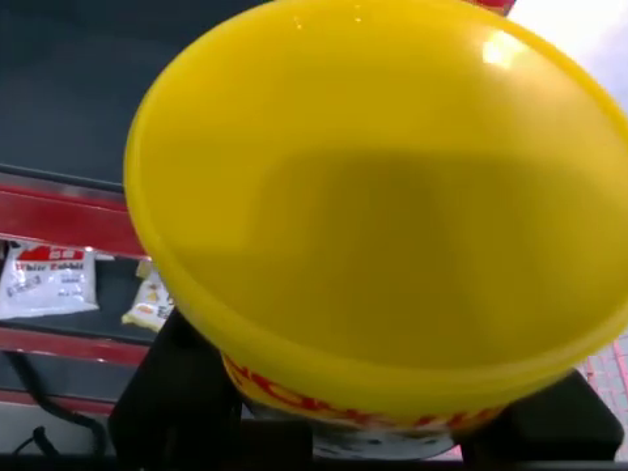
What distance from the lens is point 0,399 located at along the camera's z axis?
88.7 centimetres

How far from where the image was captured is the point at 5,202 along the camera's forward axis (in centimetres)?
25.5

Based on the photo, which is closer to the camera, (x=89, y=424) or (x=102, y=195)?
(x=102, y=195)

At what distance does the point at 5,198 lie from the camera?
254 mm

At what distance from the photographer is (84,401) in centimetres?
91.1

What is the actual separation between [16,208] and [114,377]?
80.0cm

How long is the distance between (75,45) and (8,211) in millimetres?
132

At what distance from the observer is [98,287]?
2.071 feet

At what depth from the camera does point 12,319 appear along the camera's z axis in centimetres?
59.2

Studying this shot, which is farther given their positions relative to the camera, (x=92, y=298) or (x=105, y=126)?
(x=92, y=298)

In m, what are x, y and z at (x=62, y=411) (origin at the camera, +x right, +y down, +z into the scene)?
(-0.538, 0.376, 0.899)

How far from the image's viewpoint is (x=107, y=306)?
2.041 ft

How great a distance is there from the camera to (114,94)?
0.951 feet

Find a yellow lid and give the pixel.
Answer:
(395, 196)

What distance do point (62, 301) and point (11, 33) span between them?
413 mm

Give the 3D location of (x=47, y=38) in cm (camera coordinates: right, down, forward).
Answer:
(-19.1, -14.1, 30.3)

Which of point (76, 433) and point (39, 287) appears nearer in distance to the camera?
point (39, 287)

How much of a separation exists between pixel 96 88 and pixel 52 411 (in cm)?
86.7
